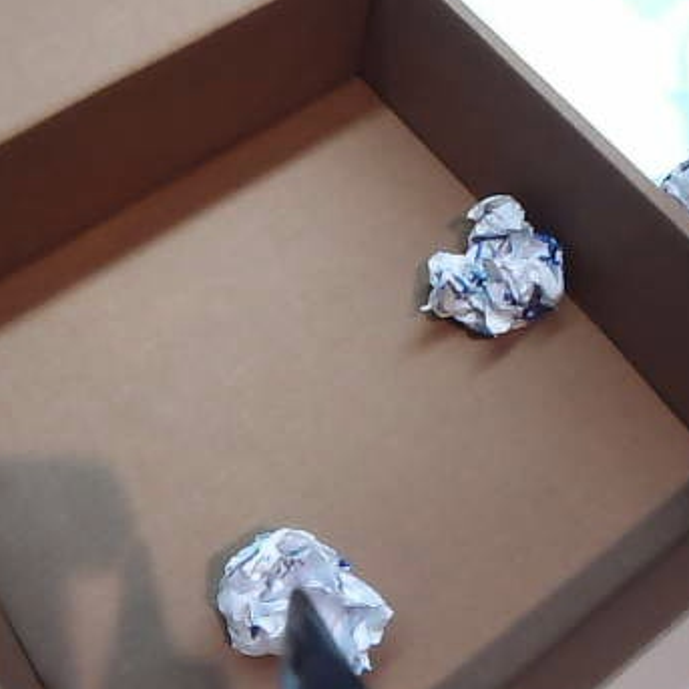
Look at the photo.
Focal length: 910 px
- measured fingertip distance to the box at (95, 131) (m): 0.187
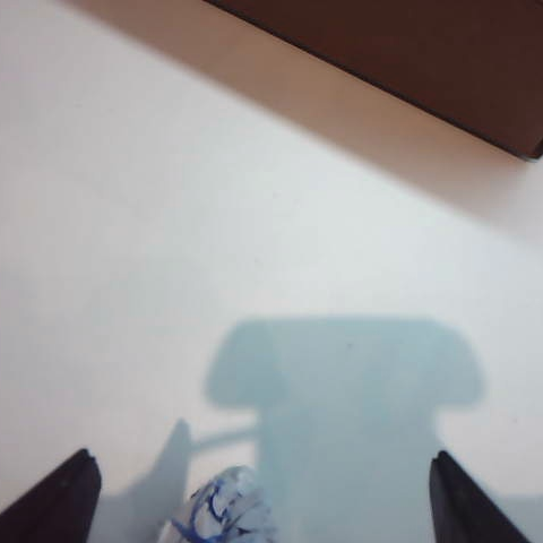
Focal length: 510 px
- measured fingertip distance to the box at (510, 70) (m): 0.128
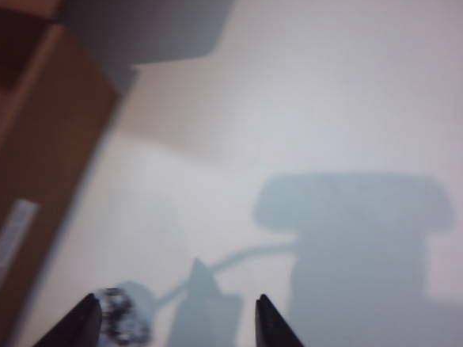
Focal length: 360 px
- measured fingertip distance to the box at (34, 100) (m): 0.112
